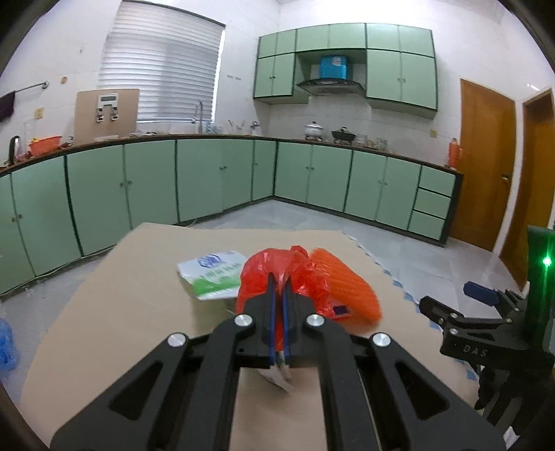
Which of these is closer to the viewer: the point at <313, 60> or the point at <382, 176>?
The point at <382, 176> is closer to the camera.
what is distance of the point at <256, 156> to the camera
Report lengths in meters.
2.22 metres or so.
Less than 1 metre from the camera: is that where the point at <283, 110> is? (yes/no)
no
What is the distance between the camera and the point at <193, 79>, in meters?
The depth is 1.75 metres.
If you measured straight from the point at <283, 110> to the point at <382, 176> with a ruler, what would you get, in meters?
I'd say 1.82 metres.
